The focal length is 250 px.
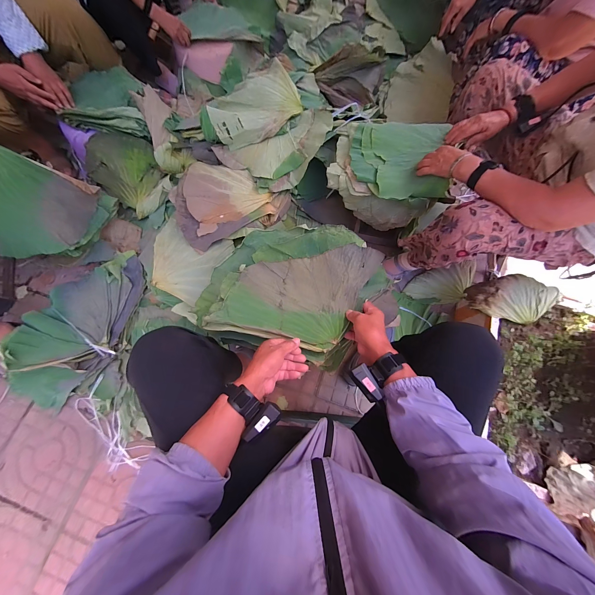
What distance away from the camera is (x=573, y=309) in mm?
762

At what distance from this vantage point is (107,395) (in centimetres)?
86.6

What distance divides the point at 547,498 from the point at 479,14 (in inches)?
66.43

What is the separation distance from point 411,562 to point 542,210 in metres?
0.646

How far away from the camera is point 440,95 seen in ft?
3.812

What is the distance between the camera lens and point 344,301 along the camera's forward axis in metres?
0.628

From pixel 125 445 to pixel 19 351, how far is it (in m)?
0.496

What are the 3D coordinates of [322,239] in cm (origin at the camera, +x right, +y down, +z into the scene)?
(6.7, -15.5, 67.4)

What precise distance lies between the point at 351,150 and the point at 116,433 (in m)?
1.251

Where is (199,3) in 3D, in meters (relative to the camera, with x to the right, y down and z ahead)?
(-0.503, -1.515, 1.292)

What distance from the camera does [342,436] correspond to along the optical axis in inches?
18.72

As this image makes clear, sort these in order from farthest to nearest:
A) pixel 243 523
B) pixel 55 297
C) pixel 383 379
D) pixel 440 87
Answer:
pixel 440 87 → pixel 55 297 → pixel 383 379 → pixel 243 523

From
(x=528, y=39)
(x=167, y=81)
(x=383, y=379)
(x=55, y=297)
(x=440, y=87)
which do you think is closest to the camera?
(x=383, y=379)

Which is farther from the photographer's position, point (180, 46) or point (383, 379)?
point (180, 46)

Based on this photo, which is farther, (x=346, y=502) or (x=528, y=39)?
(x=528, y=39)

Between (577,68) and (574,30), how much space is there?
0.945ft

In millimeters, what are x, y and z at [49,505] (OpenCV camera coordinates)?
(-815, 685, 824)

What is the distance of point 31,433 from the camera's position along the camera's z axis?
0.883 meters

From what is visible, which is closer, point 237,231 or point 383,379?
point 383,379

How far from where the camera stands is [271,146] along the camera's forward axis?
93.4 cm

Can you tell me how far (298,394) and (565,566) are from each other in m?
0.731

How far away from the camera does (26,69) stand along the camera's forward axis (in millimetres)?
924

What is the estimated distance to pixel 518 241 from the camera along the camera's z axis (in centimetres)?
58.4
